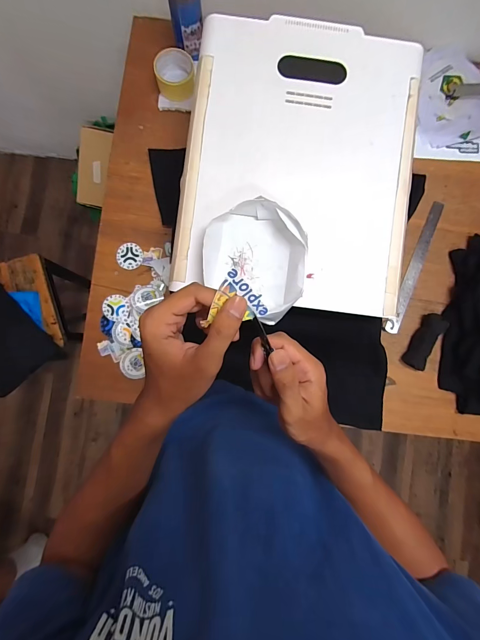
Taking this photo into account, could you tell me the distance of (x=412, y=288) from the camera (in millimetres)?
706

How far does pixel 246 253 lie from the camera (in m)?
0.54

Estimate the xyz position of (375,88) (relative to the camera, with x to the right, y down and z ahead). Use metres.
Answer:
(0.241, -0.412, 0.556)

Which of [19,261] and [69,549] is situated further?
[19,261]

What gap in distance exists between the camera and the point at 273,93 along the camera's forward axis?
1.808 ft

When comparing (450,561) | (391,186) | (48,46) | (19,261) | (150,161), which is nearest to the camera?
(391,186)

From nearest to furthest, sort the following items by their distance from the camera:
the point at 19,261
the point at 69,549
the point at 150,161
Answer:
the point at 69,549, the point at 150,161, the point at 19,261

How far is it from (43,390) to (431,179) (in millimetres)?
1662

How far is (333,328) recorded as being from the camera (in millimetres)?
654

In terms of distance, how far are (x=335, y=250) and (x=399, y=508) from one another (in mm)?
387

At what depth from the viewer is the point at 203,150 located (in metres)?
0.55

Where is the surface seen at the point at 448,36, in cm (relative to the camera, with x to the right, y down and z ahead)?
(51.2, -69.7, 76.7)

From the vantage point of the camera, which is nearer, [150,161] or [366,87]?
[366,87]

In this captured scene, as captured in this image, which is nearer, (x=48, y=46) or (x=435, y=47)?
(x=435, y=47)

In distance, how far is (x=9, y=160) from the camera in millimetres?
1519

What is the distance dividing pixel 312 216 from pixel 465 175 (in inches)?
18.04

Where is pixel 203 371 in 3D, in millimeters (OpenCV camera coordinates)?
(-30, 42, 256)

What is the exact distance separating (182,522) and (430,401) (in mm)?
648

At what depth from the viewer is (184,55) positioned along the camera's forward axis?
689 millimetres

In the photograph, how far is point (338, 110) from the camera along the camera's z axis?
55.3 cm

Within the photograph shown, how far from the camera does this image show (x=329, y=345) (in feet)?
2.18

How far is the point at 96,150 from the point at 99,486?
1194mm

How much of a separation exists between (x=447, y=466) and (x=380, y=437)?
1.201 feet
